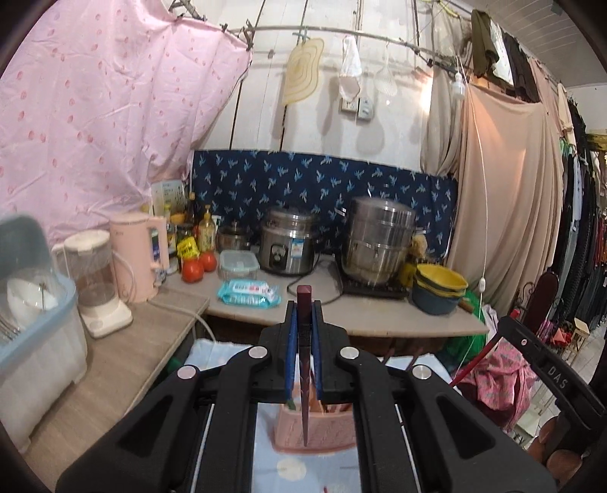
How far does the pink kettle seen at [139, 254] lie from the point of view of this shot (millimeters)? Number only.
526
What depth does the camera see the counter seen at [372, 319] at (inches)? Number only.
29.0
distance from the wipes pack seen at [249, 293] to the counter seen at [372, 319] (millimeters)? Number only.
415
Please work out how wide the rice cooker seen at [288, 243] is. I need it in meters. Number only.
0.217
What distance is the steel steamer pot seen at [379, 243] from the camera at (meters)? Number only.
0.819
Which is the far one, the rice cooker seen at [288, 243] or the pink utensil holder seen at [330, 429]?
rice cooker
